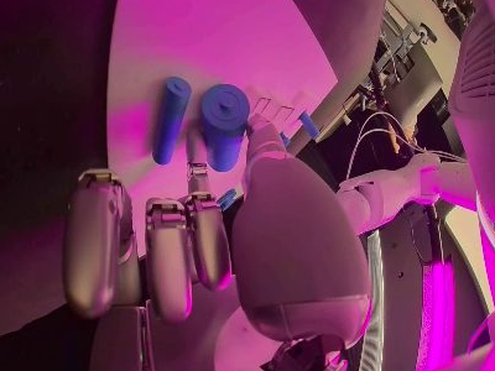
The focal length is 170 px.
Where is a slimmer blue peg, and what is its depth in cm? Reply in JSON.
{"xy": [170, 116], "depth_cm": 8.3}
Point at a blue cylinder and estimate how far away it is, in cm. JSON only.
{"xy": [224, 124], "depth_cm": 10.7}
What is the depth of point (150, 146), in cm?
11.2
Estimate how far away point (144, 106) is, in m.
0.084
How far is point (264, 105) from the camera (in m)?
0.144
